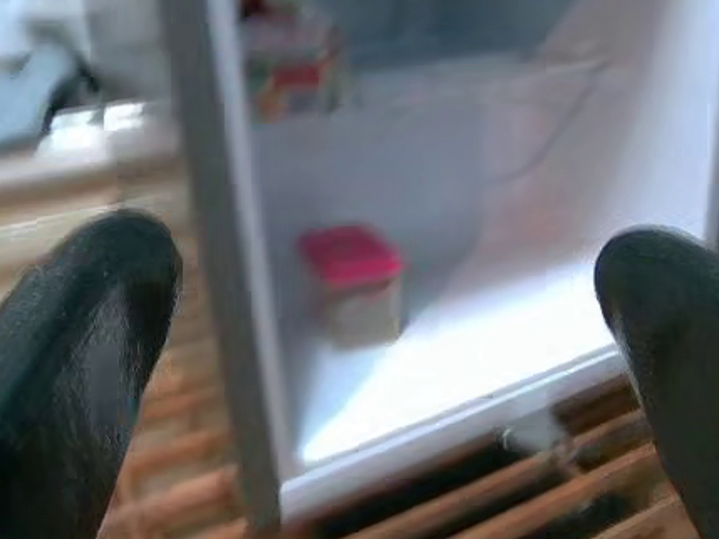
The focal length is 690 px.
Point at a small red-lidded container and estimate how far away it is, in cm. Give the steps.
Location: (356, 268)
Edges: (340, 226), (381, 341)
Apparent size = √((381 - 340)² + (341 - 226)²) = 122 px
Physical size ≈ 9.4 cm
Depth = focal length · physical size / apparent size = 690 · 9.4 / 122 = 53.2 cm
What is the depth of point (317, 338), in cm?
50.4
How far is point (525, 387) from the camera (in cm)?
45.9
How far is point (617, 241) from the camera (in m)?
0.100
